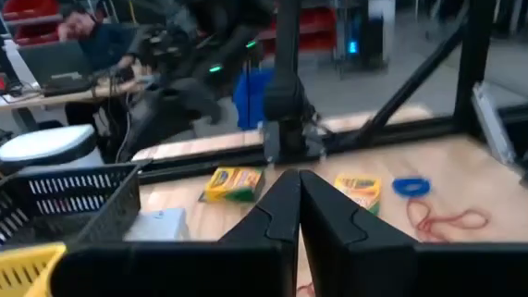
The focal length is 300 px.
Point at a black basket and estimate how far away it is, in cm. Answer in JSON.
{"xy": [69, 205], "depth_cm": 32.2}
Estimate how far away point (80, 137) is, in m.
1.611
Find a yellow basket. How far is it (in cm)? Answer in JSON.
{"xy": [12, 272], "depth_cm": 20.3}
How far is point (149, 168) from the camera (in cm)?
66.1
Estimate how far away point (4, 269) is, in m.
0.203
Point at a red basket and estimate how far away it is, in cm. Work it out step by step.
Pixel: (26, 6)
Edge pixels: (2, 9), (57, 2)
Span in the image = √((57 - 2)² + (9 - 2)²) = 55 px
True span ≈ 63.9 cm
Depth = focal length · true span / span in the image = 300 · 63.9 / 55 = 348.5 cm
